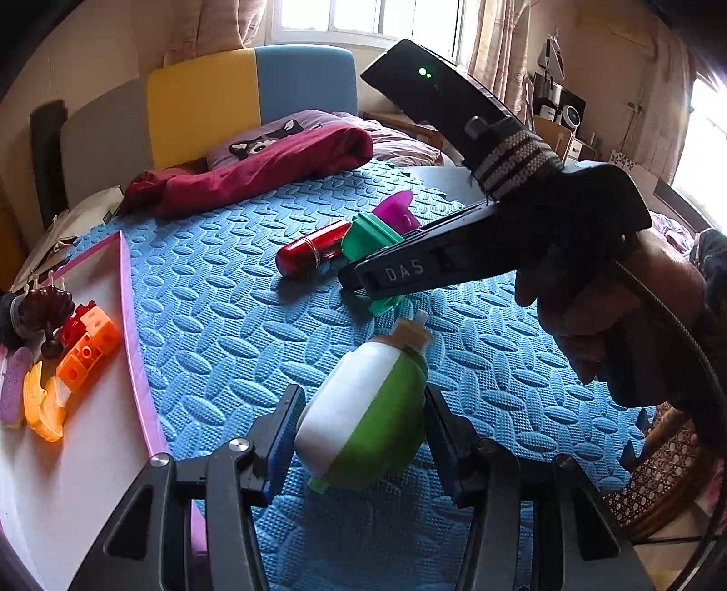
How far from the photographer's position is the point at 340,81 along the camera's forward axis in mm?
748

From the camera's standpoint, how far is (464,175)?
0.502 meters

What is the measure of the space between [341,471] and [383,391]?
0.102 feet

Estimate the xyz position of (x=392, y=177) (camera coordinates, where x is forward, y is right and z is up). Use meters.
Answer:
(0.390, 0.049, 0.215)

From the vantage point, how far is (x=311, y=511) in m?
0.102

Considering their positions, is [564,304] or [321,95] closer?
[564,304]

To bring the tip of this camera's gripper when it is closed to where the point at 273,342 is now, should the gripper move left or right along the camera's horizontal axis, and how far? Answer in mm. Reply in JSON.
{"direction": "left", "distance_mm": 54}

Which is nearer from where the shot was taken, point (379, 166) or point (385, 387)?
point (385, 387)

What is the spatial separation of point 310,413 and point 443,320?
0.419 ft

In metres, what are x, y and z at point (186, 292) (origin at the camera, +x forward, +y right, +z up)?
(0.190, -0.138, 0.020)

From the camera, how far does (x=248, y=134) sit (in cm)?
66.0

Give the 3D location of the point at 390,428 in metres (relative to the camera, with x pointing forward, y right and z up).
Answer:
(0.088, 0.010, -0.037)

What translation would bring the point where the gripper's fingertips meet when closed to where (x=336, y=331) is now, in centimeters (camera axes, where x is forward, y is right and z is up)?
(4.5, -1.5, 2.6)

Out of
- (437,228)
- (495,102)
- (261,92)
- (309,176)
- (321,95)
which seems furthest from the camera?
(321,95)

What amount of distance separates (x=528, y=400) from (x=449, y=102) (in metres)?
0.166

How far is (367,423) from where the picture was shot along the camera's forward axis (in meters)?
0.086

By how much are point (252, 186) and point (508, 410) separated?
348 mm

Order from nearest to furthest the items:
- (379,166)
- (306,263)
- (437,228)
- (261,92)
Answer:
(437,228) < (306,263) < (379,166) < (261,92)

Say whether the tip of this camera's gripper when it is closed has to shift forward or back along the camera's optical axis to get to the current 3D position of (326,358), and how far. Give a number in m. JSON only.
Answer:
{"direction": "forward", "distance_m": 0.031}

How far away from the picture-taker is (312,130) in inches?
15.12

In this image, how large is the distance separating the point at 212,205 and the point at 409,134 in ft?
3.150

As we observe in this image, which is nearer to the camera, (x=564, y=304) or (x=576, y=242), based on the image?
(x=576, y=242)

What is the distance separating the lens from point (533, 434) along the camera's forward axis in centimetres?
13.2

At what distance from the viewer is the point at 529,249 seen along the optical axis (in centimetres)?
7.6

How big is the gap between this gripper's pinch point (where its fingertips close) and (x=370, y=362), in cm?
3.6

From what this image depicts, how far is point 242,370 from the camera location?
150 mm

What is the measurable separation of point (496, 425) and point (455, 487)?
8.9 cm
